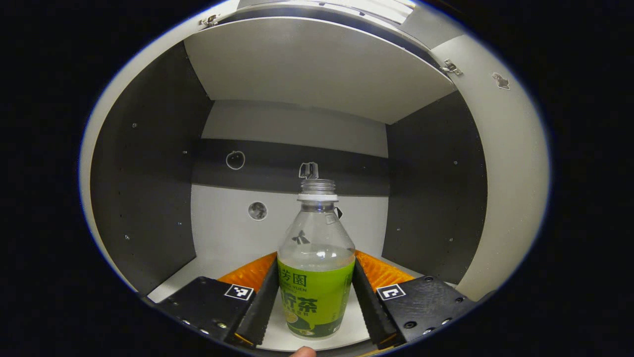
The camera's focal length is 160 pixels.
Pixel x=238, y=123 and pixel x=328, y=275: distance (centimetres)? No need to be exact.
~34 centimetres
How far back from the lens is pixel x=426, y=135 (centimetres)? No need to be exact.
It's about 27 centimetres away.
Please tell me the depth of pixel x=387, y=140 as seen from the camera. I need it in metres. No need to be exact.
0.40 metres from the camera.
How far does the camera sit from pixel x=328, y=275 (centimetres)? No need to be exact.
Roughly 8 centimetres.
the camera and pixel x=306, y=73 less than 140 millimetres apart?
no
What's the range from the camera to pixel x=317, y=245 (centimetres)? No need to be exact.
The depth is 9 centimetres.
